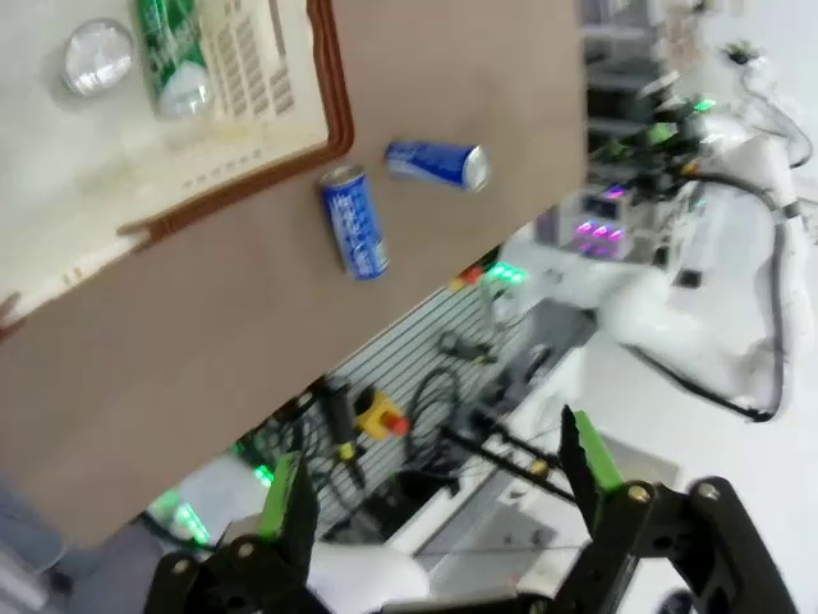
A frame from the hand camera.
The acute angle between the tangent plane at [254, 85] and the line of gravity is 2 deg.
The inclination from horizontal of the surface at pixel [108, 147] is 1 deg.
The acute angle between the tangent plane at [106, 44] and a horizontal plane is 5 deg.
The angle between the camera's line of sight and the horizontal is 38 deg.
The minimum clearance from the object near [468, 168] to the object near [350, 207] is 4.3 centimeters.
